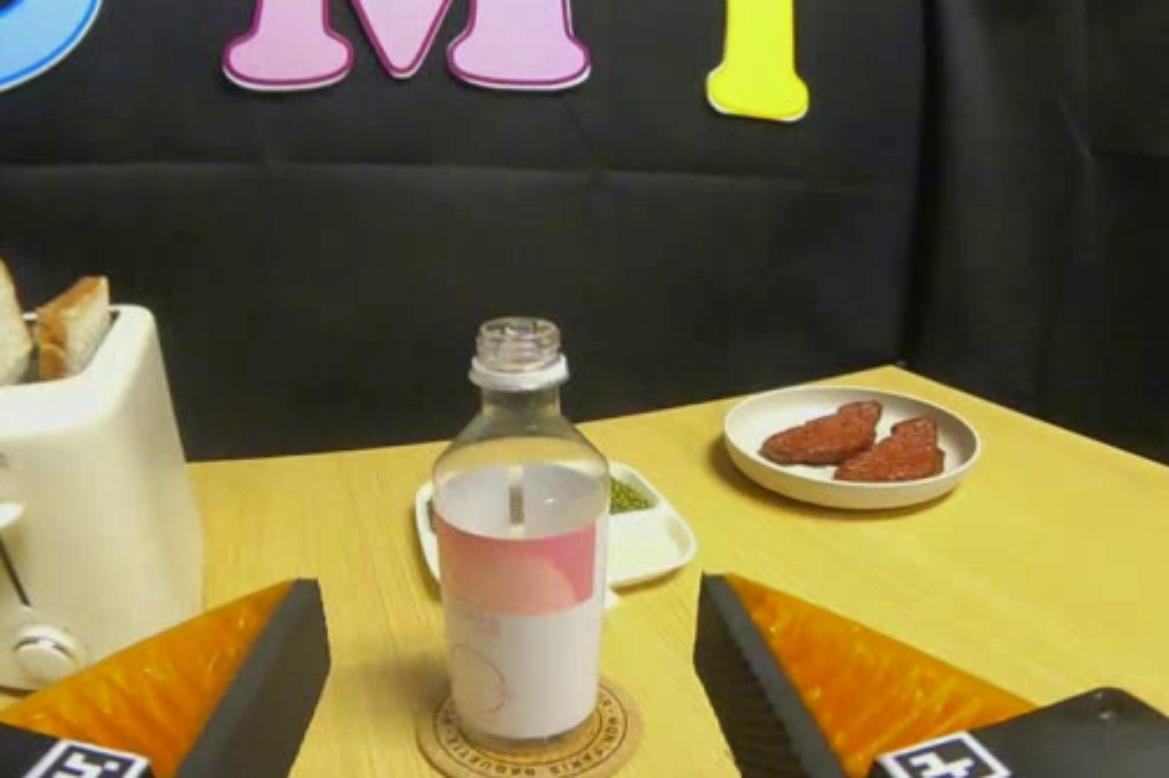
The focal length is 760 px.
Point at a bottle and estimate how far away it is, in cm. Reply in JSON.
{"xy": [521, 539], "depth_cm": 20.8}
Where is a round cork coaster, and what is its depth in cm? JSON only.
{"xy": [531, 742], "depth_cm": 23.5}
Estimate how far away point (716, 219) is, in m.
0.818
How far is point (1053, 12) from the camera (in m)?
0.825
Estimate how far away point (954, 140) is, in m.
0.984
